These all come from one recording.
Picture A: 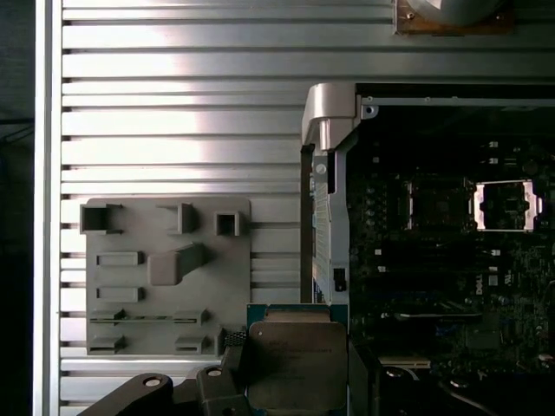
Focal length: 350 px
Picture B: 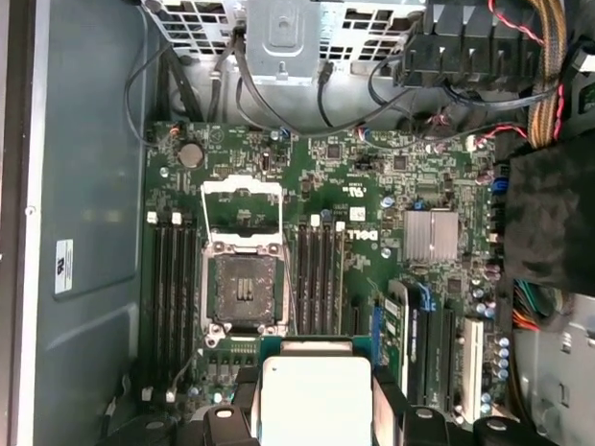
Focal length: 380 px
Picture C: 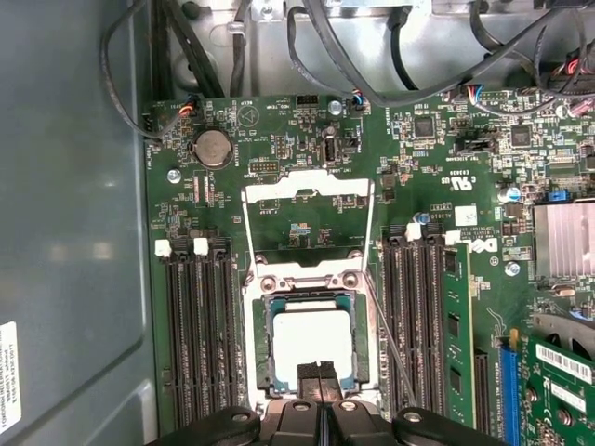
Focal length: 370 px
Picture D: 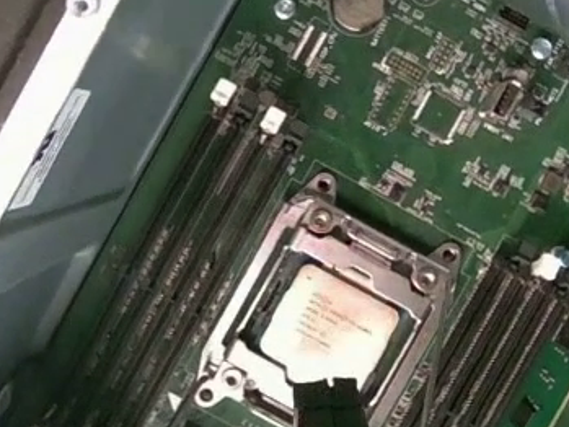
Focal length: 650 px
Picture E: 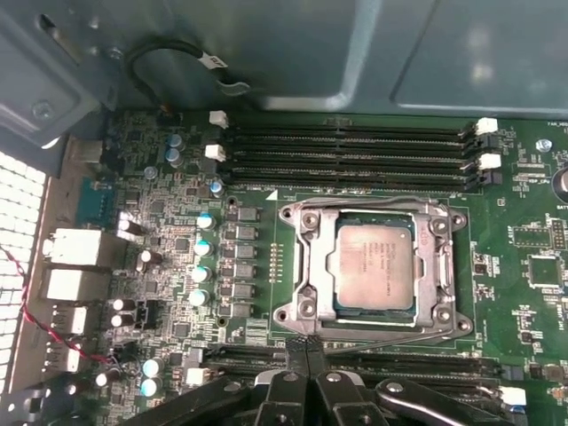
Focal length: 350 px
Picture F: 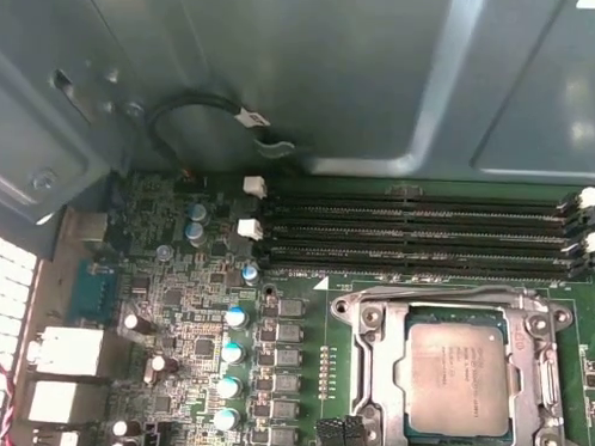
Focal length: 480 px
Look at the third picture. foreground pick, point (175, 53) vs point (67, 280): Point (67, 280)
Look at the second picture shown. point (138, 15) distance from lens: 30.6 cm
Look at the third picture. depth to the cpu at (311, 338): 20.5 cm
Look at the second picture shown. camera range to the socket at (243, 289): 32.7 cm
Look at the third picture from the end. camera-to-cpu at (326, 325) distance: 24.8 cm
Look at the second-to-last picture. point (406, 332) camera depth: 18.0 cm
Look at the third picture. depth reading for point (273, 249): 21.3 cm
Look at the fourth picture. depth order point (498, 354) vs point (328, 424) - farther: Point (498, 354)
